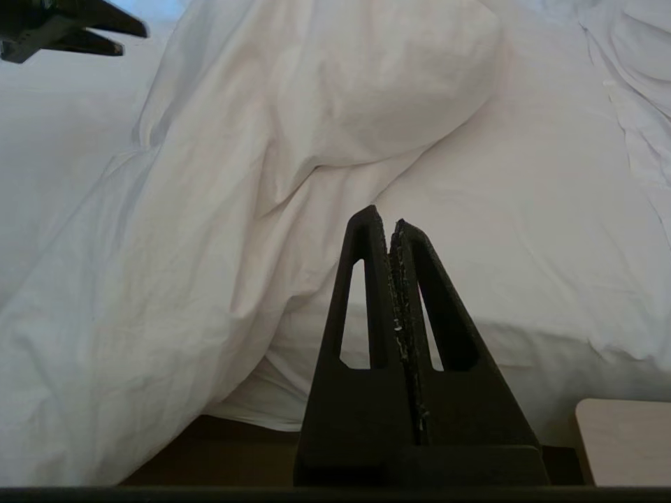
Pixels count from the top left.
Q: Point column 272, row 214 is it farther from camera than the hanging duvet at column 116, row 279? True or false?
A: true
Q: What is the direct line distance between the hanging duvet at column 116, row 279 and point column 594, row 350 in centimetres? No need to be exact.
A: ~43 cm
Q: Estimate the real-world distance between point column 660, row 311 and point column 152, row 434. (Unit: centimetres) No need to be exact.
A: ~47 cm
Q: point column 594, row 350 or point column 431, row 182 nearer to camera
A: point column 594, row 350
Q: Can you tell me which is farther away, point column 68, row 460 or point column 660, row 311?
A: point column 660, row 311
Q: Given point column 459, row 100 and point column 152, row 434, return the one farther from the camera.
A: point column 459, row 100
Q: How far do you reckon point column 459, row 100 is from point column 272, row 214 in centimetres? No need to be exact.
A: ~25 cm
